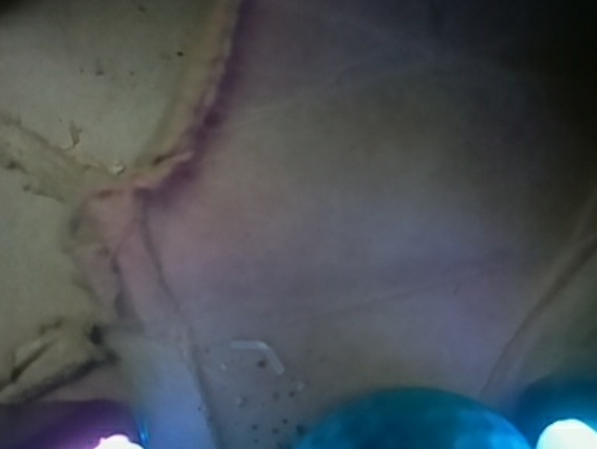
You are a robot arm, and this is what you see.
the brown paper liner at (376, 181) camera range:
2.6 in
distance camera to the point at (472, 234):
2.6 in
the point at (472, 234) to the brown paper liner at (376, 181) straight line:
0.6 in
